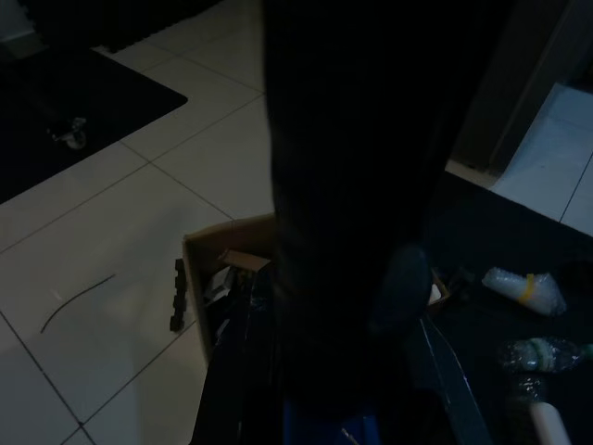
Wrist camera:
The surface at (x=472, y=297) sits 72.9 cm from the camera.
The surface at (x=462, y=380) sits 6.5 cm from the camera.
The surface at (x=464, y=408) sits 6.1 cm from the camera.
